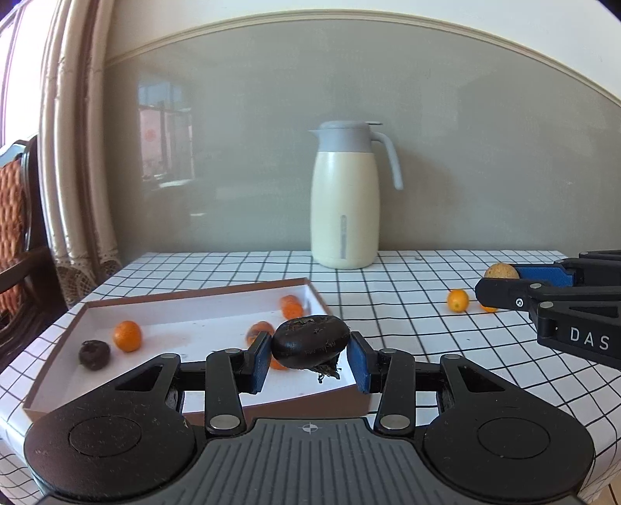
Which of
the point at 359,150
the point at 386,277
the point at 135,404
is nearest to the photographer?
the point at 135,404

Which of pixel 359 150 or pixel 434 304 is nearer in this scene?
pixel 434 304

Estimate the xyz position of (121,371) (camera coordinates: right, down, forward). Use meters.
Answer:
(-0.218, 0.119, 0.269)

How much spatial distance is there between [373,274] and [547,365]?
13.32 inches

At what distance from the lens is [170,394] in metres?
0.072

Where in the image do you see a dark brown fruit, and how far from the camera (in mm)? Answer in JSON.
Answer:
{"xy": [309, 341], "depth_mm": 132}

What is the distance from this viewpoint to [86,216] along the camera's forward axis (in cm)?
55.4

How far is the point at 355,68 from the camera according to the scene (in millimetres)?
517

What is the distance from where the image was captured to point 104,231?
0.591 metres

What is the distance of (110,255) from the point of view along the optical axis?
2.028 ft

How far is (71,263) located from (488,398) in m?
0.795

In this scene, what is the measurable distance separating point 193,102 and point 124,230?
38.1cm

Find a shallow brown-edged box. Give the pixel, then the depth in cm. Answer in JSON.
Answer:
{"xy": [186, 326], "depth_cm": 36.2}

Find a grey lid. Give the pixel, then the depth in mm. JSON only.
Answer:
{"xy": [346, 137], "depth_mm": 463}

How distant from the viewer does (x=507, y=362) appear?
27.5cm

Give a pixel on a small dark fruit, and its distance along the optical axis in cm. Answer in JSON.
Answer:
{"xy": [94, 354], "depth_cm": 25.8}

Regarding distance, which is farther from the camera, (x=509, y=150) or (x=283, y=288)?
(x=509, y=150)

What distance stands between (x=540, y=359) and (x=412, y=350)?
0.579 feet

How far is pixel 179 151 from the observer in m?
0.595

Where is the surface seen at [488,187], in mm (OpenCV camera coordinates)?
(432, -197, 592)

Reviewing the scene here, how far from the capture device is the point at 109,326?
0.340 meters
